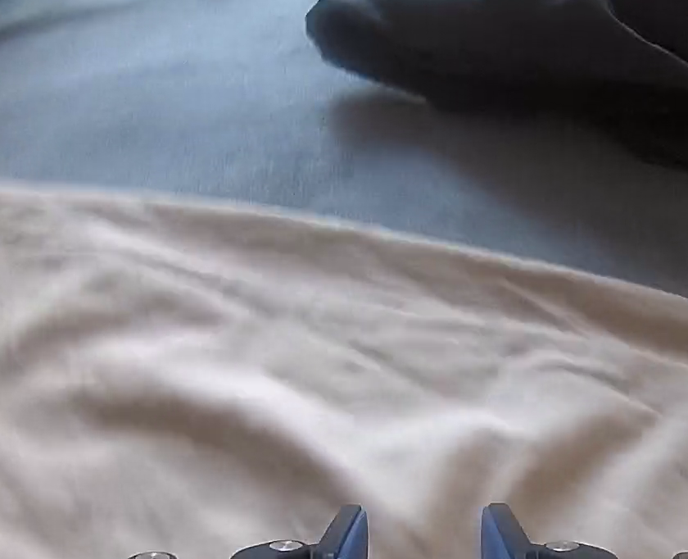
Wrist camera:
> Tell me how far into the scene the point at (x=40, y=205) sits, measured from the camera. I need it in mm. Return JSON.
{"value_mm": 312}
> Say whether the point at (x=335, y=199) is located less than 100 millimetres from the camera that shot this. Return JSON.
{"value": false}
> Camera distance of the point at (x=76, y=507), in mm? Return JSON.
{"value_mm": 197}
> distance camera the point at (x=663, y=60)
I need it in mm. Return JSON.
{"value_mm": 250}
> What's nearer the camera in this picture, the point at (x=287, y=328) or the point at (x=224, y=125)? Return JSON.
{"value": "point at (x=287, y=328)"}
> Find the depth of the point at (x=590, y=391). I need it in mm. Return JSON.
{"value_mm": 209}
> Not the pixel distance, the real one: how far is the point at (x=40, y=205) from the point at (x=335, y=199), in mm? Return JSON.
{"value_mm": 168}
